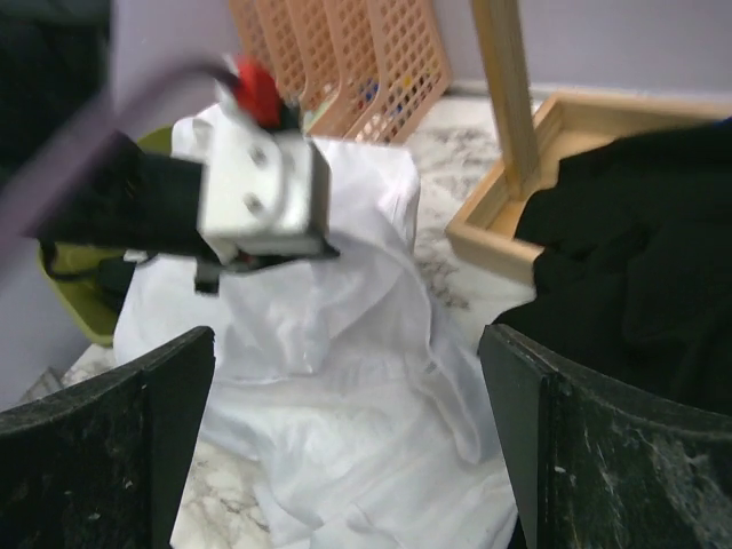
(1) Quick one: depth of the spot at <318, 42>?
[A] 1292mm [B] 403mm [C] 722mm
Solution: [C] 722mm
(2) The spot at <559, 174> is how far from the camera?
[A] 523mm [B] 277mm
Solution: [A] 523mm
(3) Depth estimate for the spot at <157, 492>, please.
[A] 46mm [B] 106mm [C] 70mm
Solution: [B] 106mm
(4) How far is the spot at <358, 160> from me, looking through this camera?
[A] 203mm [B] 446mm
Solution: [B] 446mm
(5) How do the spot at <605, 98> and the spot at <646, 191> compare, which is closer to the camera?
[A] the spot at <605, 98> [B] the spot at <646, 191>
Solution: [B] the spot at <646, 191>
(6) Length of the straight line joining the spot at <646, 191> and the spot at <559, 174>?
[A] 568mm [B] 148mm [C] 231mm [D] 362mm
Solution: [B] 148mm
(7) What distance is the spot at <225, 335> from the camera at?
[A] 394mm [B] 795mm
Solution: [A] 394mm
